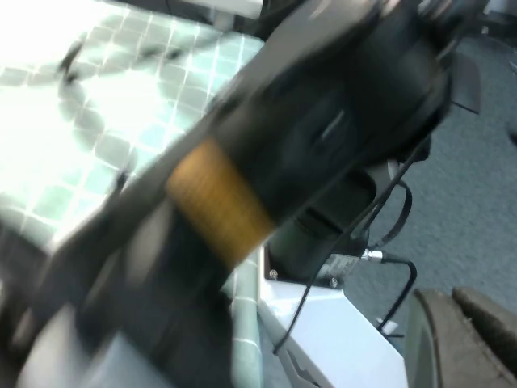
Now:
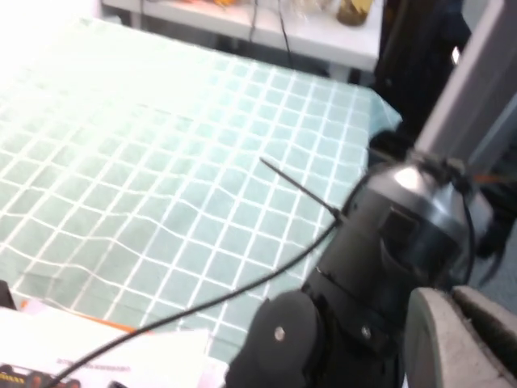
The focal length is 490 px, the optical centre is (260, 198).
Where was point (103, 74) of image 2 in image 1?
out of view
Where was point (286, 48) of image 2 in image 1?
out of view
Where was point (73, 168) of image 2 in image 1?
out of view
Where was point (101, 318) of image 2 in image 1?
out of view
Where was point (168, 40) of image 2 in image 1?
out of view
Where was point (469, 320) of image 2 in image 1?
on the gripper
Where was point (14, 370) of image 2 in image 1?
out of view
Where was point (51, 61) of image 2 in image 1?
out of view
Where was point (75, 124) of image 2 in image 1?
out of view
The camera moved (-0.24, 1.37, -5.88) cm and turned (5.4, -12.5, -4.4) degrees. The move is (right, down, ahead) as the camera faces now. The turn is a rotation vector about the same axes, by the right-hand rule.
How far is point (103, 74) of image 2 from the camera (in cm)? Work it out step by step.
In image 1: out of view, so can't triangulate
Depth by eye ~ 87.2 cm
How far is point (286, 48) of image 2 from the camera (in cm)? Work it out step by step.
In image 1: out of view, so can't triangulate
Depth by eye ~ 103.7 cm
